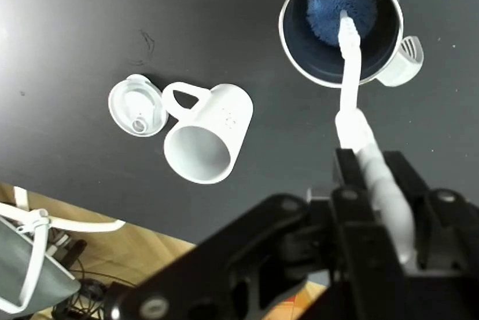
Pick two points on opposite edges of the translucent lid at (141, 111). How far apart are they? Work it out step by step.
Physical size ~ 8.8 cm
Edge pixels: (121, 81), (156, 133)
Size in the image = sqrt((156 - 121)**2 + (133 - 81)**2) = 63 px
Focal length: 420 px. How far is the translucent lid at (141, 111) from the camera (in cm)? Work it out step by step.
Distance from the camera = focal length * physical size / size in the image = 420 * 8.8 / 63 = 58.7 cm
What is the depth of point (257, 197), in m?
0.69
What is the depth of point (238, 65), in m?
0.57
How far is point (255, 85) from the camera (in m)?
0.58
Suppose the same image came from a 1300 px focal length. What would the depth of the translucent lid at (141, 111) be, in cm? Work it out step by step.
Distance from the camera = focal length * physical size / size in the image = 1300 * 8.8 / 63 = 181.6 cm
